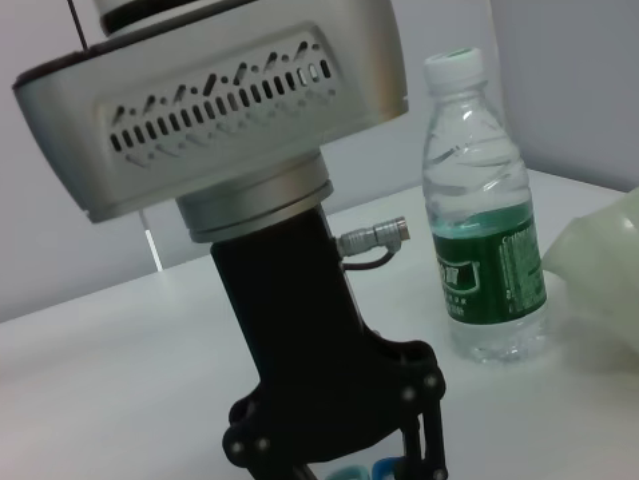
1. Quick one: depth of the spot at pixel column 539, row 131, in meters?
0.829
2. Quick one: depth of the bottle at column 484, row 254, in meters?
0.439
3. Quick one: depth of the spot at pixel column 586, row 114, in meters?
0.738
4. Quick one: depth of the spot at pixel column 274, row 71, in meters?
0.240
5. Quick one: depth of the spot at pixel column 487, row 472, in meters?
0.376
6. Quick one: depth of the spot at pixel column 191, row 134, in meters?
0.242
